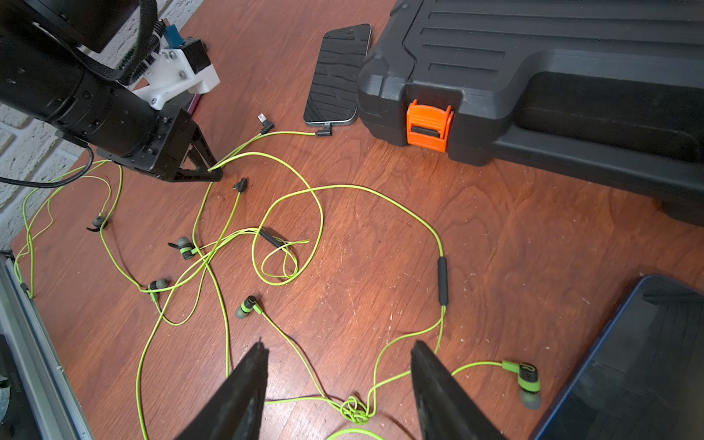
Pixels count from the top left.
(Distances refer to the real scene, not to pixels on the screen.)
Q1. Distance of the spot at pixel (75,33) relative to the spot at pixel (536,287)? Tell me briefly.
A1. That's roughly 14.9 in.

Q2. Distance of the spot at pixel (222,67) relative to the spot at pixel (465,366)? Tell me briefly.
A2. That's roughly 19.4 in.

Q3. Distance of the spot at pixel (484,91) relative to the spot at pixel (128,318)? Tell me briefly.
A3. That's roughly 16.4 in.

Q4. Can you tell how far the spot at pixel (536,287) is from the camera? Tell me briefly.
A4. It's 7.3 in away.

